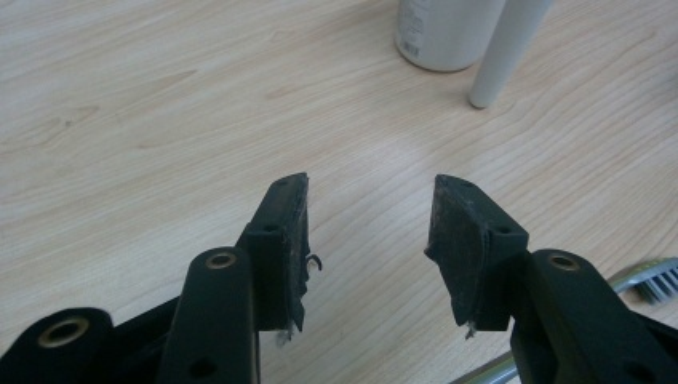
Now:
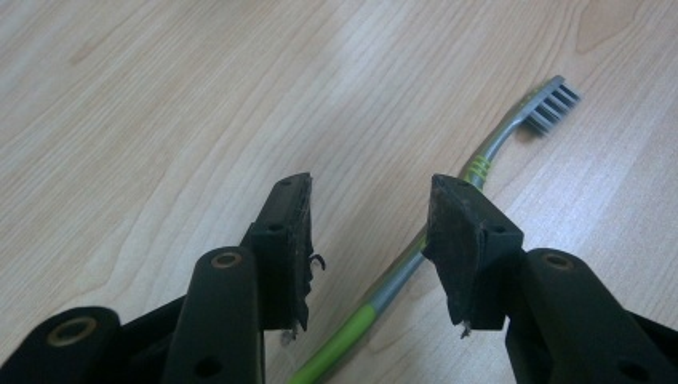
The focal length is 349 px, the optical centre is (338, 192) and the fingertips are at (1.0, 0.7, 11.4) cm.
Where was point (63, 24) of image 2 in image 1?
[270, 69]
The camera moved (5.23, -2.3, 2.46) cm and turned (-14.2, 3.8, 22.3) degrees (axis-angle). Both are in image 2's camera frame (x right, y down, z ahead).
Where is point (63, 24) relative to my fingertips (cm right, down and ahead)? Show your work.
Match in image 1: (270, 69)
Lens distortion: small
With the camera's turn undone = (270, 69) rotated by (14.2, -3.8, -22.3) degrees = (170, 6)
Shift in x = 170 - 63 = 107 px
Pixels from centre = 170 - 338 = -168 px
Depth = (focal length * move right - pixels from centre * move ahead) / shift = (349 * 5.23 - (-168) * 2.46) / 107 = (1825.27 - (-413.28)) / 107 = 2238.55 / 107 = 20.9 cm
Right of the camera ≈ -16.7 cm
Down from the camera ≈ -10.2 cm
From the fingertips = (right, down, depth) - fingertips = (-16.7, -10.2, 20.9) - (1.0, 0.7, 11.4) = (-17.7, -10.9, 9.5) cm
Would closing now pinch that exact spot? no
